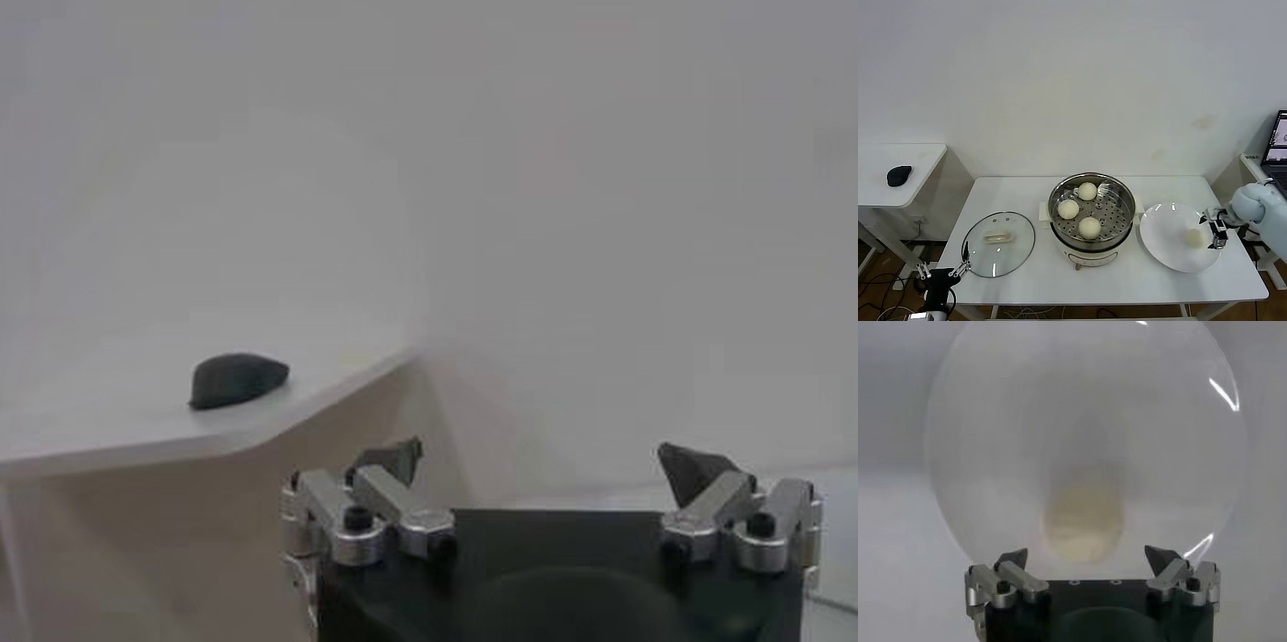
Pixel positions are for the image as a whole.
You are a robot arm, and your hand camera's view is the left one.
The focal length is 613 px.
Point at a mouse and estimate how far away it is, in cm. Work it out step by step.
Position in the image: (236, 376)
Edges: (192, 386), (288, 370)
Apparent size = sqrt((288 - 192)^2 + (386 - 370)^2) = 97 px
Real size: about 8.2 cm
Distance from the camera = focal length * real size / apparent size = 613 * 8.2 / 97 = 51.8 cm
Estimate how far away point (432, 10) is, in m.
0.672
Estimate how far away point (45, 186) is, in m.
0.763
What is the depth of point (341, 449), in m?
0.768
